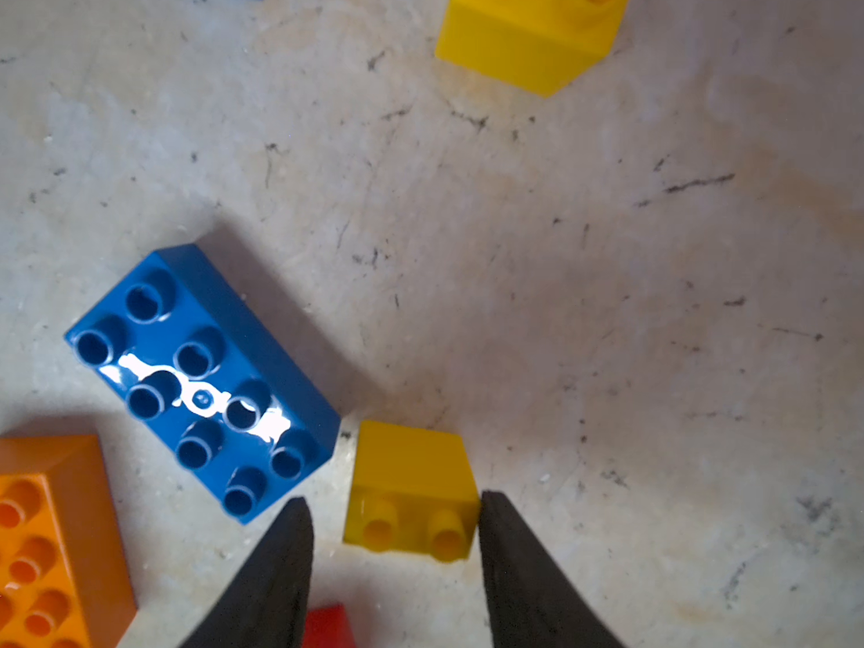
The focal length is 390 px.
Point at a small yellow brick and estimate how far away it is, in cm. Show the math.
Position in the image: (409, 482)
Edges: (351, 483), (479, 502)
Size in pixels = √((479 − 351)² + (502 − 483)²) = 129 px
Actual size ≈ 2.9 cm
Depth = focal length × actual size ÷ size in pixels = 390 × 2.9 ÷ 129 = 8.8 cm
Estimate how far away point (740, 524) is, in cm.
13.0
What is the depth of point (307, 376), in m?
0.12
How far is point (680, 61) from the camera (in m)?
0.10
